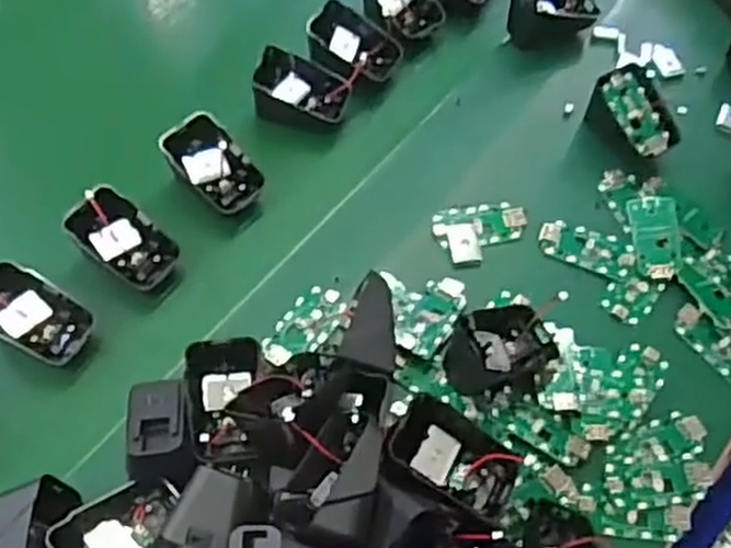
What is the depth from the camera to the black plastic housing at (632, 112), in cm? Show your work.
Edges: (606, 73), (655, 160)
Physical span across the line of sight ~ 7.3 cm
Span in pixels = sqrt((655 - 606)**2 + (160 - 73)**2) = 100 px
Focal length ~ 800 px
Distance = focal length * physical span / span in pixels = 800 * 7.3 / 100 = 58.4 cm
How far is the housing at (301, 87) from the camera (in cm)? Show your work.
Edges: (252, 75), (345, 114)
Physical span across the line of sight ~ 7.5 cm
Span in pixels = sqrt((345 - 252)**2 + (114 - 75)**2) = 101 px
Distance = focal length * physical span / span in pixels = 800 * 7.5 / 101 = 59.4 cm
